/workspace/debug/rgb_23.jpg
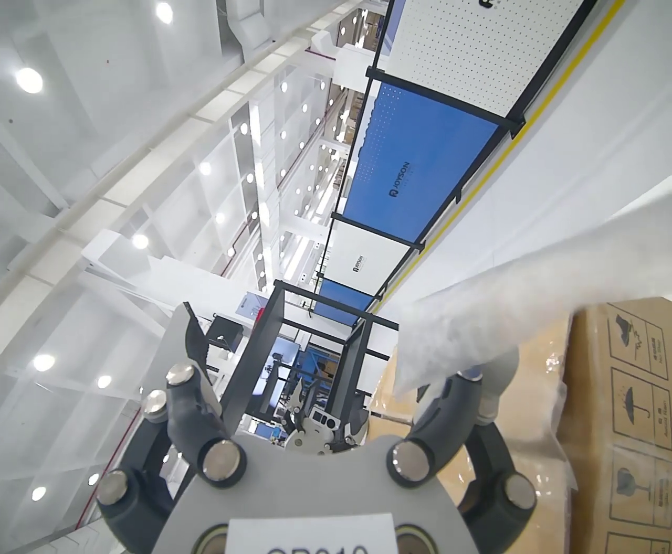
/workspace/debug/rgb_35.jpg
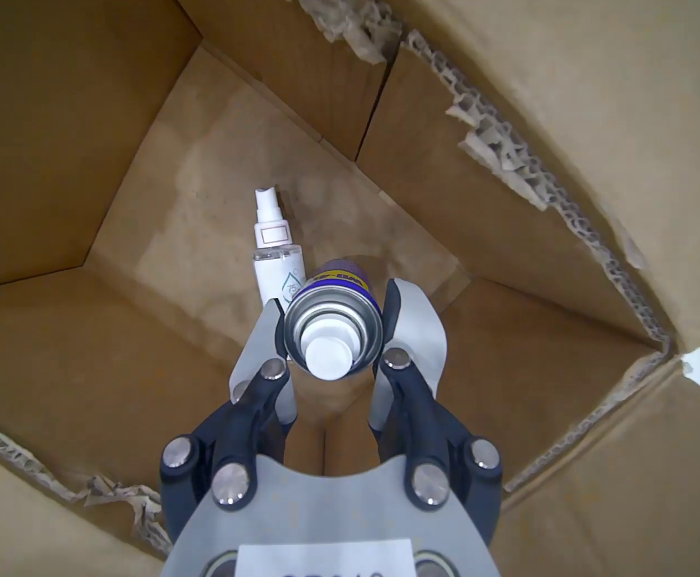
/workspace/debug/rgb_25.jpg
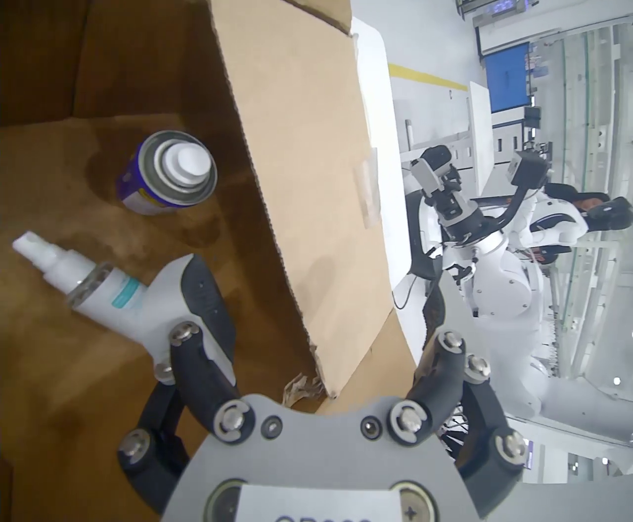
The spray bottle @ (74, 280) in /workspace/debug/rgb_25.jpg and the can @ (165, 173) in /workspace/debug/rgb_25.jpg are 0.1 m apart.
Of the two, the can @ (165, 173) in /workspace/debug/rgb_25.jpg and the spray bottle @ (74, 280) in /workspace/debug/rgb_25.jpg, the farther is the spray bottle.
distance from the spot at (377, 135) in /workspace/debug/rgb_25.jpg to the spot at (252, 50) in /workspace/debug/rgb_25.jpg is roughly 0.5 m
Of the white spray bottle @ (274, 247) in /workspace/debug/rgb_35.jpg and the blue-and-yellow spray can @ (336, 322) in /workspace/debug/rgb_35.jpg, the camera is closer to the blue-and-yellow spray can.
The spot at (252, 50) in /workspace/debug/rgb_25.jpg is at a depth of 0.1 m.
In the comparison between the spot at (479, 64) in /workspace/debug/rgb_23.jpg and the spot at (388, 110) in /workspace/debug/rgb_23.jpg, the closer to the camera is the spot at (479, 64) in /workspace/debug/rgb_23.jpg.
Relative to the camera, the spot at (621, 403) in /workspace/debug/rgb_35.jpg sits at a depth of 0.1 m.
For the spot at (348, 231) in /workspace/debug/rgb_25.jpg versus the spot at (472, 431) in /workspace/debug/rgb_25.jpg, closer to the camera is the spot at (472, 431) in /workspace/debug/rgb_25.jpg.
